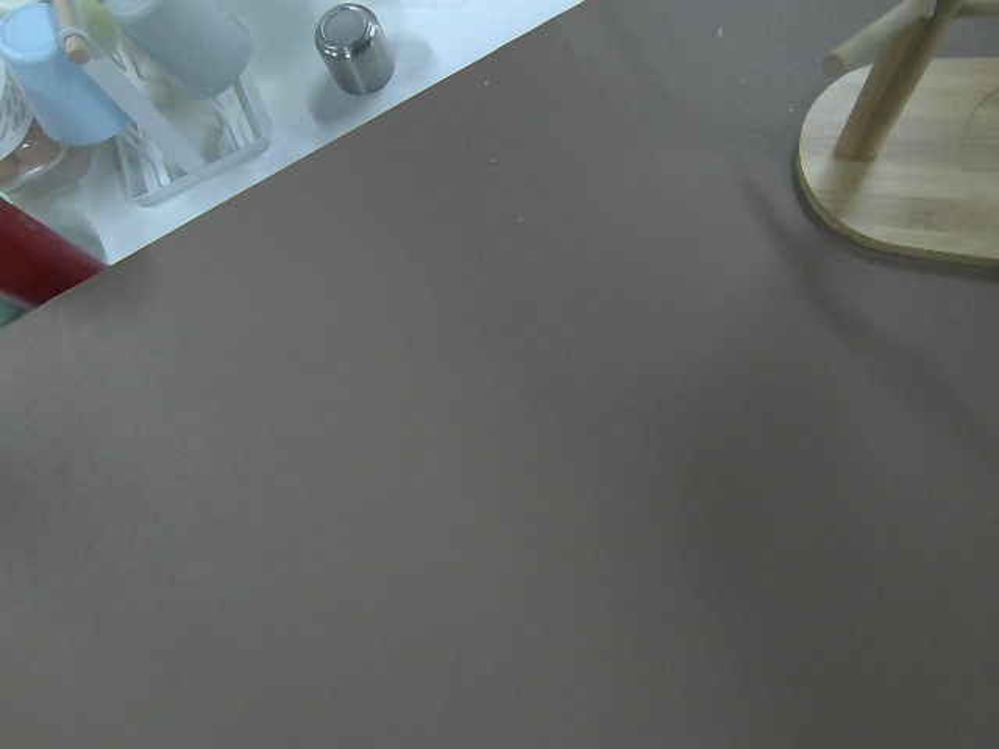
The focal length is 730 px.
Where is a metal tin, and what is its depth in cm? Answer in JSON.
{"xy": [351, 42], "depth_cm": 60.0}
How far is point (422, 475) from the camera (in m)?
0.439
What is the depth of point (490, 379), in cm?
44.9
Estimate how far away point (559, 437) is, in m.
0.432
